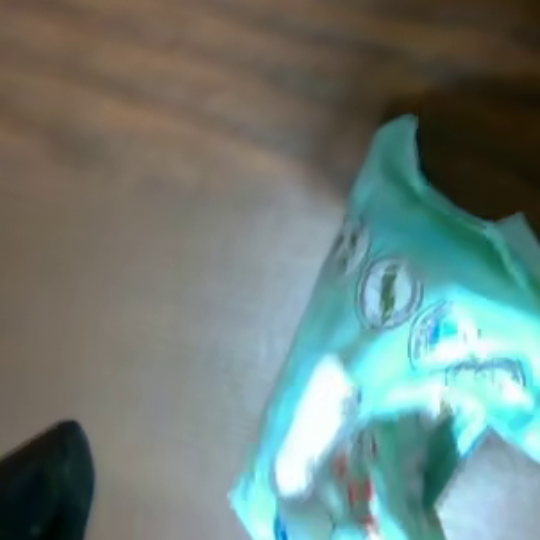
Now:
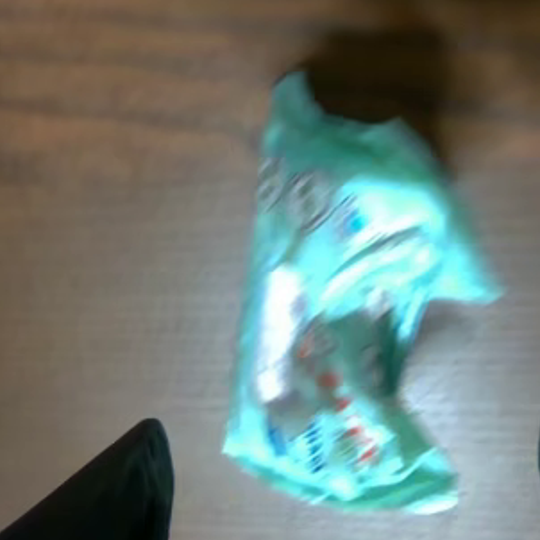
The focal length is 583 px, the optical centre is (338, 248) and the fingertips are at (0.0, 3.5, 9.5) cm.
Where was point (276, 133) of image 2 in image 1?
[369, 189]
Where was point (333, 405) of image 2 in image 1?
[357, 523]
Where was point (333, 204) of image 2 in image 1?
[418, 307]
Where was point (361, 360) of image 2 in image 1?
[404, 465]
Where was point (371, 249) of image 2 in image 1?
[451, 369]
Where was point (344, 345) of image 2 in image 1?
[387, 451]
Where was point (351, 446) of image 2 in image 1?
out of view
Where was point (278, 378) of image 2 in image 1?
[300, 468]
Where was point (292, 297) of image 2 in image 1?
[340, 397]
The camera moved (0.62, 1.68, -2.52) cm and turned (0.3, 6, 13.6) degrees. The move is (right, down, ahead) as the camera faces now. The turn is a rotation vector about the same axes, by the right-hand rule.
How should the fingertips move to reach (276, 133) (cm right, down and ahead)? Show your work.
Match in image 1: (369, 189)
Lens distortion: small
Without the rotation = (369, 189) rotated by (-0.3, -6, -13.6) degrees = (294, 194)
Parallax in y = 194 - 133 = 61 px
Pixels from centre = 194 - 248 = -54 px
Depth = (focal length × move down - pixels from centre × move ahead) / parallax = (583 × 1.68 - (-54) × (-2.52)) / 61 = (979.44 - 136.08) / 61 = 843.36 / 61 = 13.8 cm
Right of the camera = (x - centre x) × depth / focal length = (276 - 338) × 13.8 / 583 = -1.5 cm
Down from the camera = (y - centre y) × depth / focal length = (133 - 248) × 13.8 / 583 = -2.7 cm
From the fingertips = (right, down, depth) - fingertips = (-1.5, -2.7, 13.8) - (0.0, 3.5, 9.5) = (-1.5, -6.2, 4.3) cm
If I closed now, would that point be between the fingertips? no
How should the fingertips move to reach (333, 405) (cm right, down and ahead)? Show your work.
Match in image 1: (357, 523)
Lens distortion: small
Without the rotation = (357, 523) rotated by (-0.3, -6, -13.6) degrees = (361, 521)
Parallax in y = 521 - 405 = 116 px
Pixels from centre = 521 - 248 = 273 px
Depth = (focal length × move down - pixels from centre × move ahead) / parallax = (583 × 1.68 - 273 × (-2.52)) / 116 = (979.44 - (-687.96)) / 116 = 1667.4 / 116 = 14.4 cm
Right of the camera = (x - centre x) × depth / focal length = (333 - 338) × 14.4 / 583 = -0.1 cm
Down from the camera = (y - centre y) × depth / focal length = (405 - 248) × 14.4 / 583 = 3.9 cm
From the fingertips = (right, down, depth) - fingertips = (-0.1, 3.9, 14.4) - (0.0, 3.5, 9.5) = (-0.1, 0.4, 4.9) cm
If I closed now, would that point be between the fingertips? no
